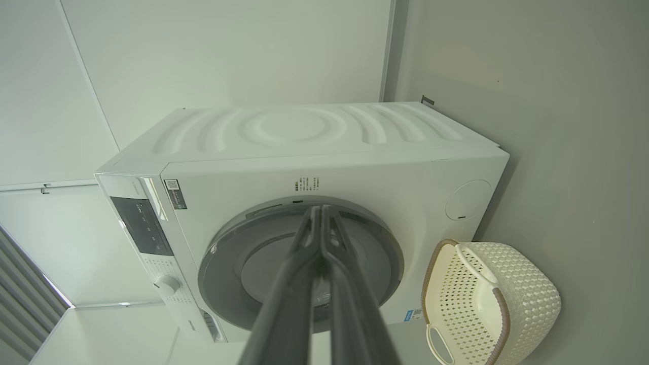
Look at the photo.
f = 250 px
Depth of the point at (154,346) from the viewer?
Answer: 123.6 cm
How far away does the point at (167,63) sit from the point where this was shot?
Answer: 87.8 cm
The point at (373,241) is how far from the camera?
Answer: 51.8 cm
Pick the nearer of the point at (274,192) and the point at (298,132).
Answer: the point at (274,192)
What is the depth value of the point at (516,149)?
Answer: 50.9 cm
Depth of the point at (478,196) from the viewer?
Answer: 53.8 cm
